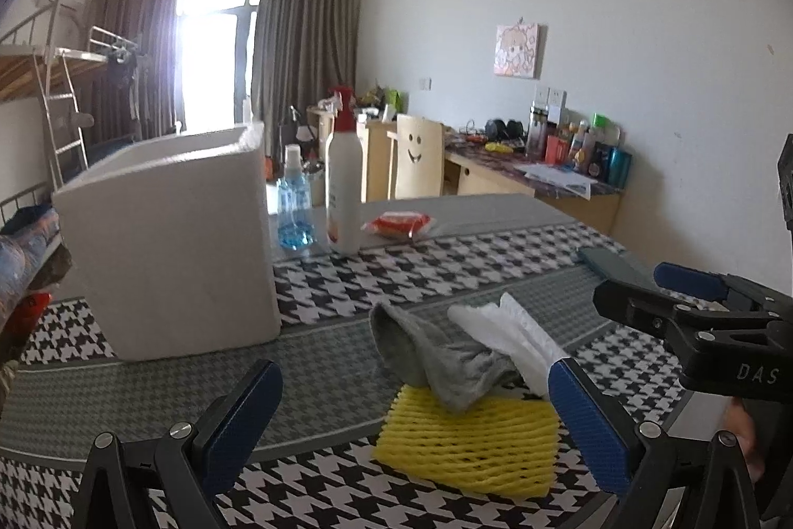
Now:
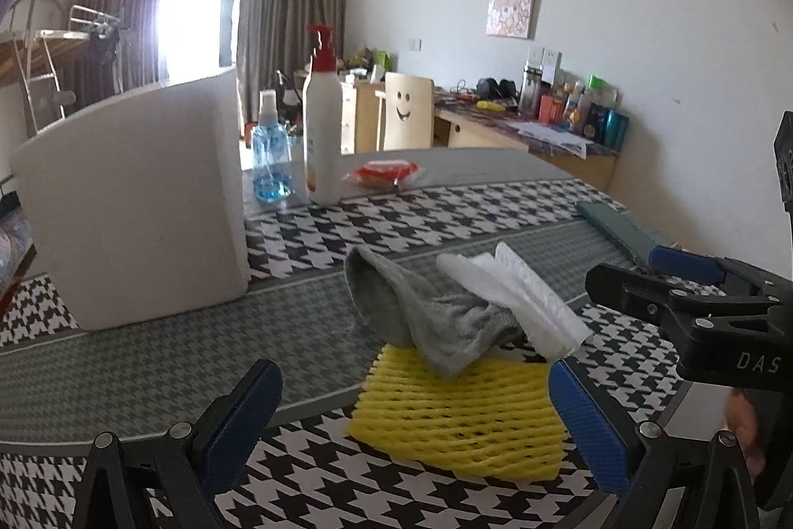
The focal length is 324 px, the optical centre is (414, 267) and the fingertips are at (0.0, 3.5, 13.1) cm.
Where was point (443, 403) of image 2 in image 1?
[452, 433]
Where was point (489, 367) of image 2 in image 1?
[492, 403]
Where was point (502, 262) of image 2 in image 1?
[506, 311]
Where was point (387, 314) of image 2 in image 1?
[405, 359]
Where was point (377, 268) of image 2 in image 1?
[398, 321]
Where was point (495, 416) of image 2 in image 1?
[495, 443]
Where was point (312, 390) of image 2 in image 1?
[340, 422]
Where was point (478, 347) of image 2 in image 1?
[482, 387]
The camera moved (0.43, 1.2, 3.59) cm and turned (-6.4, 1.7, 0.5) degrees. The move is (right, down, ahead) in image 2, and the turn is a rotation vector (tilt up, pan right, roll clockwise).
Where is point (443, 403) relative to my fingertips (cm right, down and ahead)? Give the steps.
Same point in image 1: (452, 433)
Lens distortion: too large to triangulate
Depth ≈ 15.9 cm
Right of the camera ≈ 1.5 cm
Down from the camera ≈ 7.2 cm
From the fingertips = (right, down, depth) - fingertips = (1.5, 7.2, 15.9) - (0.0, 3.5, 13.1) = (1.5, 3.7, 2.8) cm
Would the fingertips close on that exact spot? no
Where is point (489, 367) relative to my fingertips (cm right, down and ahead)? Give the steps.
Same point in image 1: (492, 403)
Lens distortion: too large to triangulate
Depth ≈ 17.4 cm
Right of the camera ≈ 4.2 cm
Down from the camera ≈ 5.7 cm
From the fingertips = (right, down, depth) - fingertips = (4.2, 5.7, 17.4) - (0.0, 3.5, 13.1) = (4.2, 2.2, 4.3) cm
Would the fingertips close on that exact spot? no
